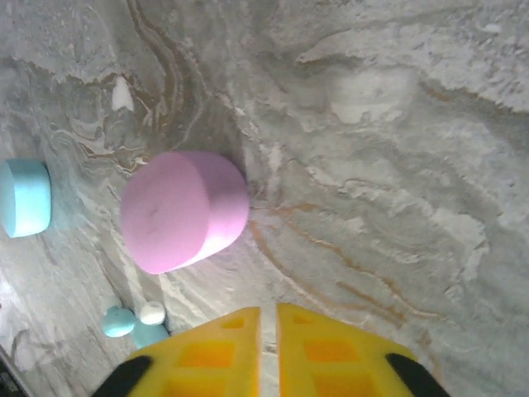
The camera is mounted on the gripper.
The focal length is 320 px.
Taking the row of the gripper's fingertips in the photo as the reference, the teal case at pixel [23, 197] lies above it.
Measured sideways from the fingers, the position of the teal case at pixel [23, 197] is 6.8 in to the left.
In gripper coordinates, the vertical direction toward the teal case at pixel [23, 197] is down.
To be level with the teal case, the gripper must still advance 5.4 in.
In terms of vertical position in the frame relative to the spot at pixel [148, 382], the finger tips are further up.
